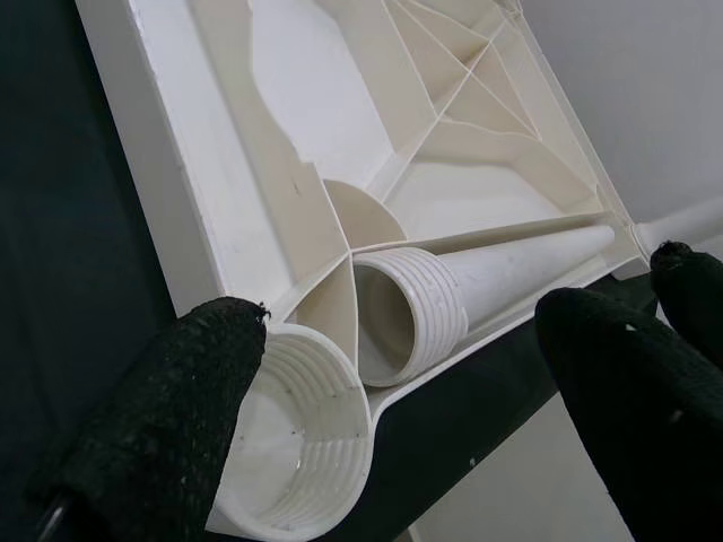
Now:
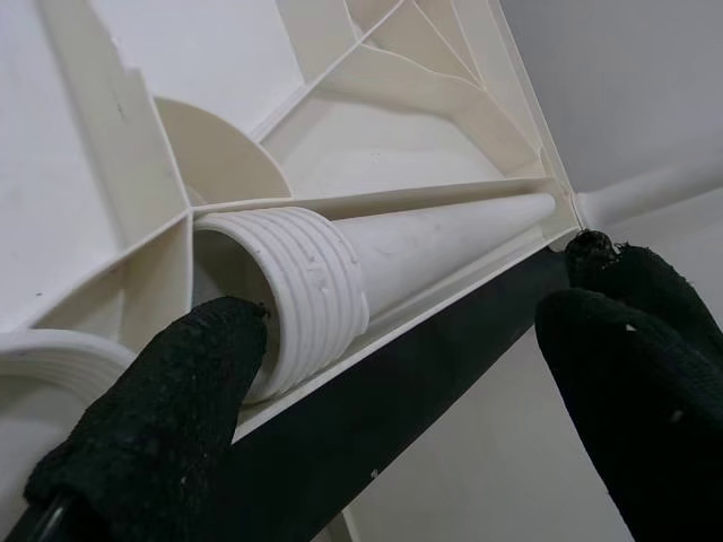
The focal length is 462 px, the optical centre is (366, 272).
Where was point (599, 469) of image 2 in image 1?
on the gripper
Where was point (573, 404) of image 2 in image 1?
on the gripper
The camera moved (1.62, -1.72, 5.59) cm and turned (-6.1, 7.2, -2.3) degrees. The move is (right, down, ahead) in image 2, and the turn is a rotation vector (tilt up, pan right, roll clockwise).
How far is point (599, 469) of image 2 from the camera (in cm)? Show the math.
In image 1: it moves with the camera, so can't triangulate
Estimated depth ≈ 7.8 cm
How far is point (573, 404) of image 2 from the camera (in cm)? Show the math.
In image 1: it moves with the camera, so can't triangulate
Estimated depth ≈ 8.6 cm
